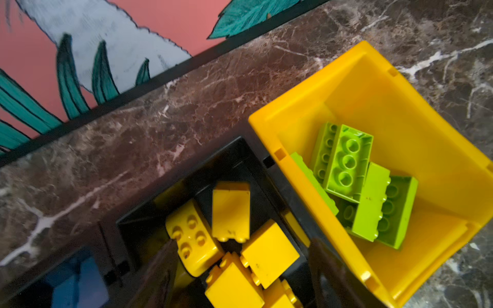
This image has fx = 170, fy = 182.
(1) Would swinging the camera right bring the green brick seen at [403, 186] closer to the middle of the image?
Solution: yes
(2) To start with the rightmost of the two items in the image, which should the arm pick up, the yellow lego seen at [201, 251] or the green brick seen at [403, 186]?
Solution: the green brick
